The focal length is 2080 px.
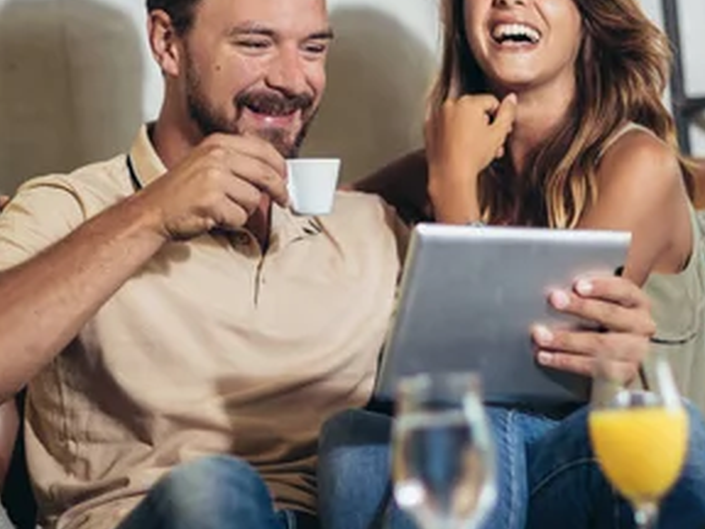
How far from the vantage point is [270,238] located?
2.57 meters

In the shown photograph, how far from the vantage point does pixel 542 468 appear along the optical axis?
2.34 meters

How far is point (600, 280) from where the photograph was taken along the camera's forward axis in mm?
2265

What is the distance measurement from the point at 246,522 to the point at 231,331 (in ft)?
1.59

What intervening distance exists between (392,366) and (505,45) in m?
0.74

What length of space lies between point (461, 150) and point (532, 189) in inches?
7.0

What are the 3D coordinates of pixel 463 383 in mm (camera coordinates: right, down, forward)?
(80, 85, 1489)

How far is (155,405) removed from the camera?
242 centimetres

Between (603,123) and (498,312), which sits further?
(603,123)

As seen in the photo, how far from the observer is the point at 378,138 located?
3.50m

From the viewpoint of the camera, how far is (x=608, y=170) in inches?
106

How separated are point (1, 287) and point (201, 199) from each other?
243 millimetres

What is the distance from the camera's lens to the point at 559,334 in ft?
7.51

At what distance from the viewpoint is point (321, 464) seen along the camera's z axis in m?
2.28

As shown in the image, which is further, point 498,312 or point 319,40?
point 319,40

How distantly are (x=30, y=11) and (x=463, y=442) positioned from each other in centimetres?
194

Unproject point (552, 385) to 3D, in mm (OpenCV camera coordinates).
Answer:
(228, 139, 2377)

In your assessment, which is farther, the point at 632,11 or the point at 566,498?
the point at 632,11

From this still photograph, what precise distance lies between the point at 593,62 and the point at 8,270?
0.96 meters

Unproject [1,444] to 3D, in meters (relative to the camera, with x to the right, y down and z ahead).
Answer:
(-0.44, 0.22, 2.58)

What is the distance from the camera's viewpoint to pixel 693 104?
3.82 meters
